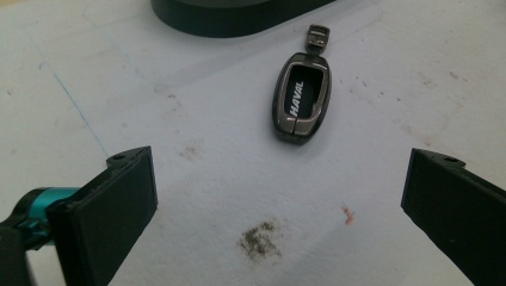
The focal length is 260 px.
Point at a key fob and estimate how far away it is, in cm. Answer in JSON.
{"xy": [301, 100], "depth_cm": 19.0}
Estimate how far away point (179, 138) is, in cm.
18.3
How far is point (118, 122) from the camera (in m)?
0.19
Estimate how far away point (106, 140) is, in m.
0.18
